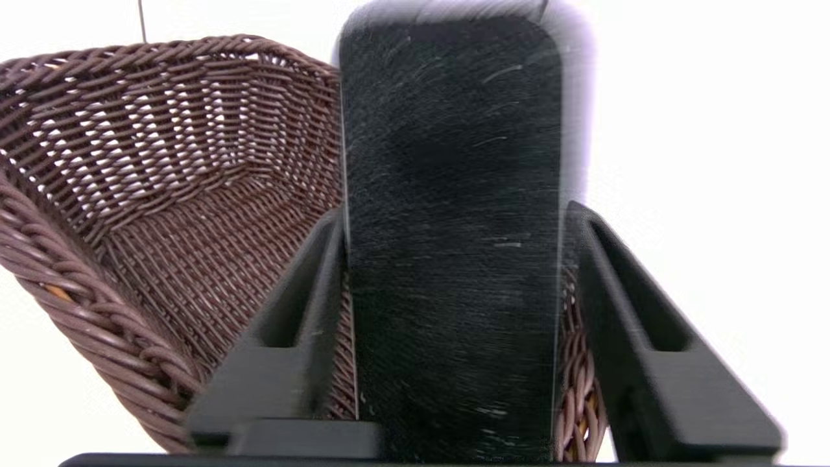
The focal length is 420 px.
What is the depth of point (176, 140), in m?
0.27
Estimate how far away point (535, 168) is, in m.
0.09
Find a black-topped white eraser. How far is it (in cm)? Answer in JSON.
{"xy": [454, 214], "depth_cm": 9.0}
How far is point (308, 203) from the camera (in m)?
0.32
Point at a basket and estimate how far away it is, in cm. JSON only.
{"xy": [161, 195], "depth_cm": 27.1}
